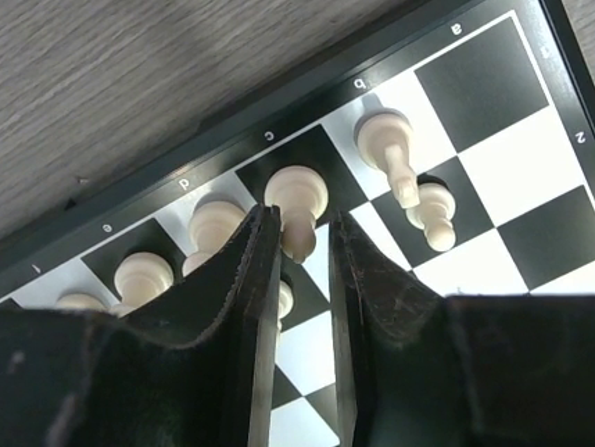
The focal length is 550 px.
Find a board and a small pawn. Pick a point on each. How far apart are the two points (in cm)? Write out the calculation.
Board: at (477, 61), depth ≈ 15.9 cm
Small pawn: at (432, 215), depth ≈ 16.6 cm
Gap across the image ≈ 4.7 cm
Depth gap = 16.6 − 15.9 = 0.7 cm
Total distance = √(gap across the image² + depth gap²) = √(4.7² + 0.7²) = 4.8 cm
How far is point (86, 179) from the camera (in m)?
0.190
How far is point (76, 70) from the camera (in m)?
0.174
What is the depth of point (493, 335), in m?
0.033
